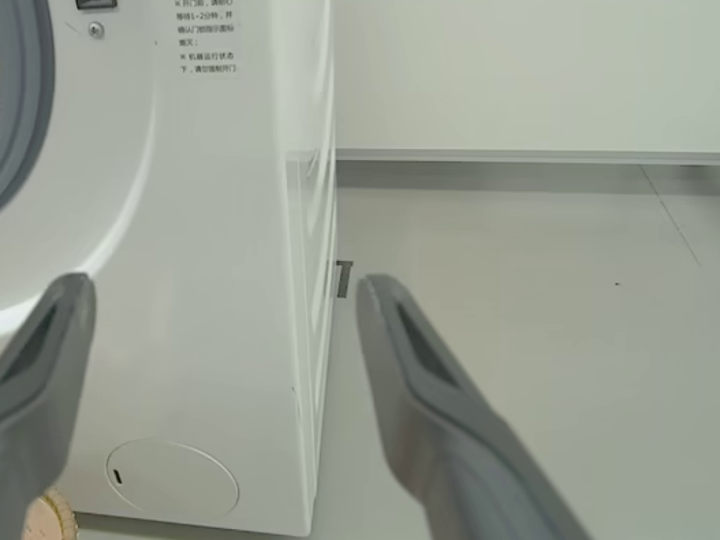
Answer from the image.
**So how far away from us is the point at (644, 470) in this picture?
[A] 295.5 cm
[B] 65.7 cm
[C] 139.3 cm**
B

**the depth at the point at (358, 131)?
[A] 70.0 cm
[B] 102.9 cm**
B

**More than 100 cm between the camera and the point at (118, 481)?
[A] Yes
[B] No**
B

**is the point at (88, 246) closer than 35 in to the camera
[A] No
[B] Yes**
B

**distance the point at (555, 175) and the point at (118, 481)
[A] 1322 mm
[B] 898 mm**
B

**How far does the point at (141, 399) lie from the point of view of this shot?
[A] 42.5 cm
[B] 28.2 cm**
A

